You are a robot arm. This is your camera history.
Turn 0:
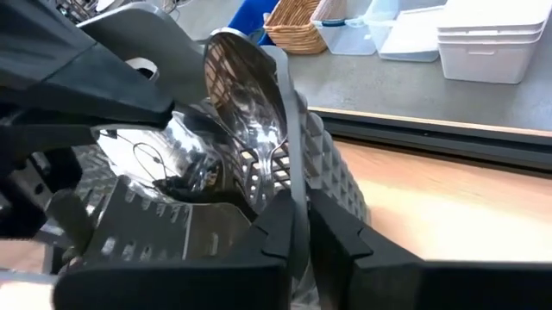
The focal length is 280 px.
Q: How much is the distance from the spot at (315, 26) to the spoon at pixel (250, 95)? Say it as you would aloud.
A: One hundred forty-eight centimetres.
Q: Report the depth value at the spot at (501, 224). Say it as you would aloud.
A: Eighteen centimetres.
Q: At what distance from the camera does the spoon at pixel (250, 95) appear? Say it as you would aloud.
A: Fourteen centimetres.
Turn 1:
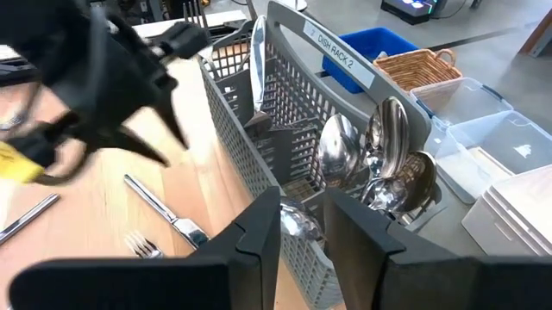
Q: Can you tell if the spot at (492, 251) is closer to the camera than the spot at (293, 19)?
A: No.
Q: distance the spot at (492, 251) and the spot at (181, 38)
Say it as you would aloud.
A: One hundred forty-one centimetres.
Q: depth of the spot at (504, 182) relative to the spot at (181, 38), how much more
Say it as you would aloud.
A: Eighty-eight centimetres.
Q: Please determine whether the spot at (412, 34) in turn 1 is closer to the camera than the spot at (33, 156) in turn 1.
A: No.
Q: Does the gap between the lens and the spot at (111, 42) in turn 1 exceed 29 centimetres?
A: No.
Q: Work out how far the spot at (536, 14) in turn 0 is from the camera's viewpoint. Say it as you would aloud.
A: Eighty-four centimetres.
